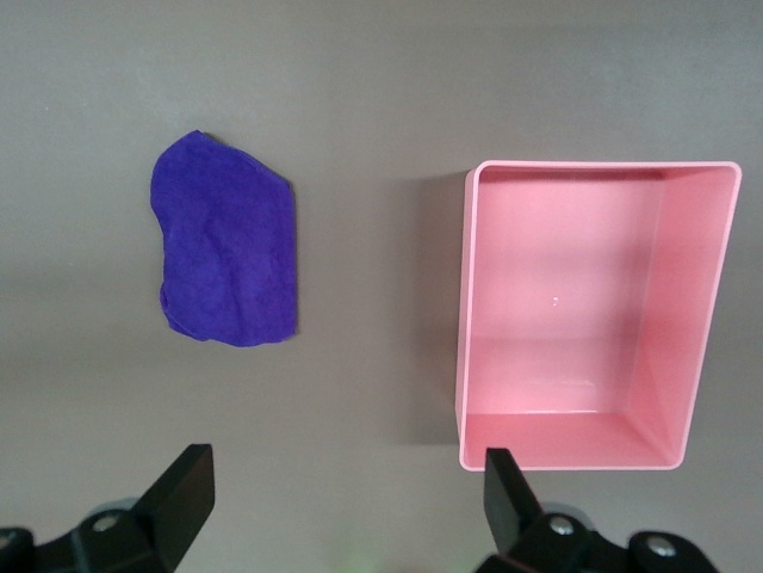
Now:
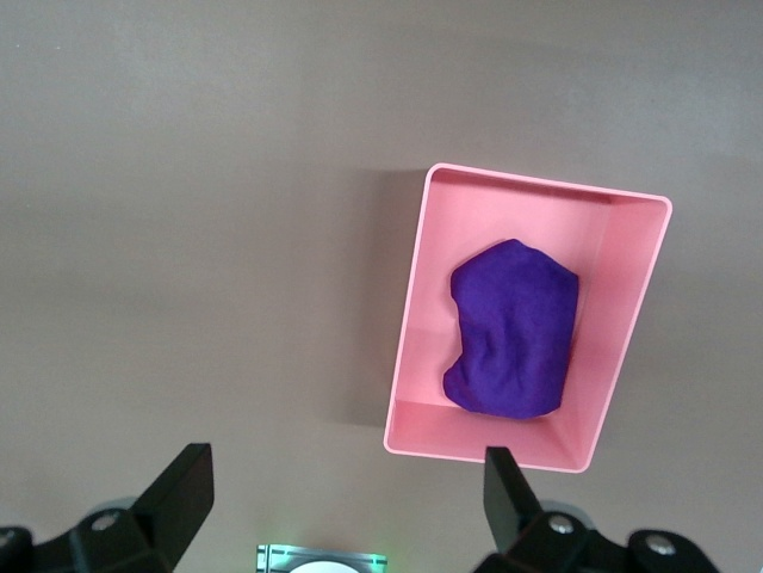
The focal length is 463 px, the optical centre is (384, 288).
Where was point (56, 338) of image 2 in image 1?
[111, 394]
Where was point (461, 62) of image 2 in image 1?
[489, 56]
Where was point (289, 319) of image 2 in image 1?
[342, 344]
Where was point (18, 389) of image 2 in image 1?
[79, 451]
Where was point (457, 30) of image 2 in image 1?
[480, 24]
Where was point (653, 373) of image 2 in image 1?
[733, 350]
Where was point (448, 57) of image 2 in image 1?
[475, 53]
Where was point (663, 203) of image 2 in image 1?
[730, 168]
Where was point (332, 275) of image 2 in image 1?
[381, 293]
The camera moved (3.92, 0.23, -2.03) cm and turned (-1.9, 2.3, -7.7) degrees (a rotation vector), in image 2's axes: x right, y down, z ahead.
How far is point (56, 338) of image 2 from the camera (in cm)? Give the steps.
In image 1: (111, 394)
Lens distortion: small
Without the rotation = (111, 394) rotated by (1.9, -2.3, 7.7) degrees = (76, 341)
Shift in x = 76 - 56 = 20 px
Pixels from centre = 76 - 384 = -308 px
Depth = (focal length · move right - pixels from centre · move ahead) / shift = (463 · 3.92 - (-308) · (-2.03)) / 20 = (1814.96 - 625.24) / 20 = 1189.72 / 20 = 59.5 cm
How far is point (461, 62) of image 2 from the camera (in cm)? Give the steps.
In image 1: (489, 56)
Lens distortion: small
Without the rotation = (489, 56) rotated by (1.9, -2.3, 7.7) degrees = (503, 54)
Shift in x = 503 - 461 = 42 px
Pixels from centre = 503 - 384 = 119 px
Depth = (focal length · move right - pixels from centre · move ahead) / shift = (463 · 3.92 - 119 · (-2.03)) / 42 = (1814.96 - (-241.57)) / 42 = 2056.53 / 42 = 49.0 cm
